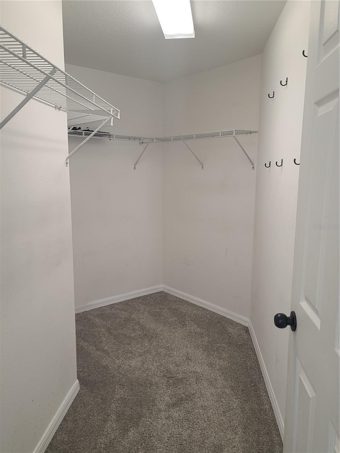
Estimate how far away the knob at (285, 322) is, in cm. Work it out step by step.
Opposite edges: (273, 321), (296, 321)
True size ≈ 7.8 cm
Size in pixels = 296 - 273 = 23 px
Focal length ≈ 330 px
Distance = focal length * true size / size in pixels = 330 * 7.8 / 23 = 111.9 cm
